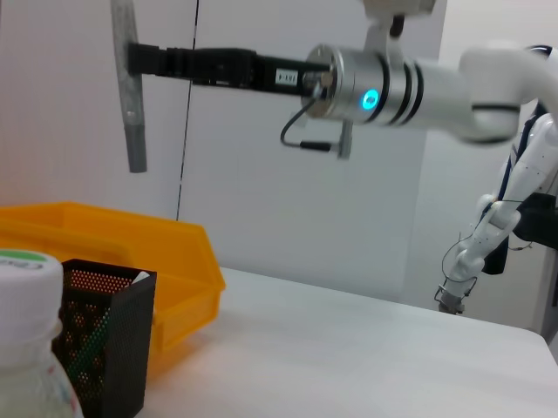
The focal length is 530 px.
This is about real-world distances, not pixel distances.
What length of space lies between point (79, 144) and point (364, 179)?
43.3 cm

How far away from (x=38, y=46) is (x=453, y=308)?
1895 mm

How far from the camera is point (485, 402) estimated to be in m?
0.52

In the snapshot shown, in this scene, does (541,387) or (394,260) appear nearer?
(541,387)

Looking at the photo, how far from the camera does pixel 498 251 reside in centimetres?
201.4

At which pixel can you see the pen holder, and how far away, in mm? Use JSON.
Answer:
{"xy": [105, 344], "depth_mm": 347}

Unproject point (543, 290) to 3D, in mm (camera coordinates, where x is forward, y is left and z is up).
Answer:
(2089, -1053, -308)

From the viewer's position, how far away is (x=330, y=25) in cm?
84.8

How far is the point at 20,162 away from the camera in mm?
592

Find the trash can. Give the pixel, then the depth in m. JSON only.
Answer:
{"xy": [131, 261], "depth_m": 0.450}

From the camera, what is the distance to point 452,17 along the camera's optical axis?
7.979ft

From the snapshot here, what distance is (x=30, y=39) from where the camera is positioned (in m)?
0.58

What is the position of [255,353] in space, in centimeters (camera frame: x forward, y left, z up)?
(56.4, 1.8, -15.1)

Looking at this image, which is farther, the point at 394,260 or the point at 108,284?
the point at 394,260

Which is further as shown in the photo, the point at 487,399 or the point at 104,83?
the point at 104,83

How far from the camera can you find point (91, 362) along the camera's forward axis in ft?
1.15

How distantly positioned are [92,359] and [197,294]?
0.22 m

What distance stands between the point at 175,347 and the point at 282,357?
11.2 centimetres

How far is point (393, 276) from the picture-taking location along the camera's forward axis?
2.825 ft

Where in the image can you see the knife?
(131,96)
